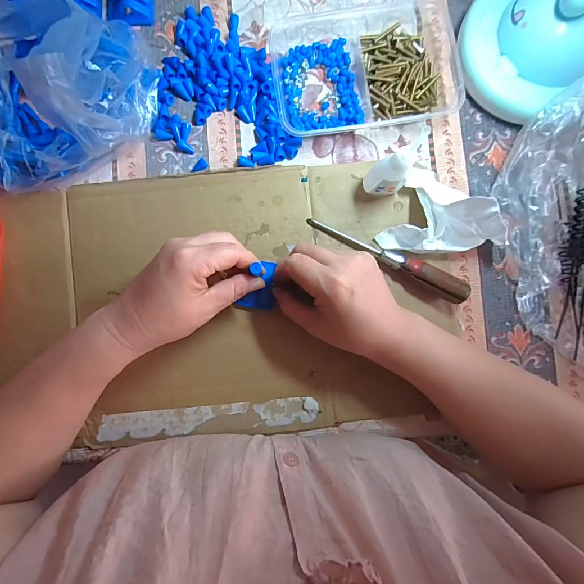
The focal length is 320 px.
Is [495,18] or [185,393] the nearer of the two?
[185,393]

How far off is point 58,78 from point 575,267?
0.439 meters

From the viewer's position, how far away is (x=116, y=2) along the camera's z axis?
31.7cm

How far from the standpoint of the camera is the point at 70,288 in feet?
0.944

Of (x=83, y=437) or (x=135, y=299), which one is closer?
(x=135, y=299)

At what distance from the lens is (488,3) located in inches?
12.73

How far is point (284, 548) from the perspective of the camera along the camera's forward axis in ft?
0.641

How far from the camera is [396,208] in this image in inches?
12.84

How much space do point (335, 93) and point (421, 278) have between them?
0.659ft

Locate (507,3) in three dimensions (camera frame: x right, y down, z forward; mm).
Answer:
(190, -260, 318)

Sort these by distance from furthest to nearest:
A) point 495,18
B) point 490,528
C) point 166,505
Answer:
point 495,18
point 490,528
point 166,505

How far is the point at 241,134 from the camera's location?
0.320 meters

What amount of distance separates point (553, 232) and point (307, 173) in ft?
0.764

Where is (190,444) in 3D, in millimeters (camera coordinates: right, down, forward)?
(-84, 124, 253)

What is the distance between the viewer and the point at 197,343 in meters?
0.288

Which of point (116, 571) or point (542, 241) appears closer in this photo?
point (116, 571)

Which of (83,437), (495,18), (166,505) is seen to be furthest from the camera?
(495,18)

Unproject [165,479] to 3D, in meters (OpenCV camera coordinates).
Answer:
(-0.089, 0.130, 0.213)

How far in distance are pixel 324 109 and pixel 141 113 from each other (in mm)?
174

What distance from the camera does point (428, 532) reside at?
199mm

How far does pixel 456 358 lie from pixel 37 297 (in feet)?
1.238

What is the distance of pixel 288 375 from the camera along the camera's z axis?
0.304 metres

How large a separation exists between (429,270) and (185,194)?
0.780 ft
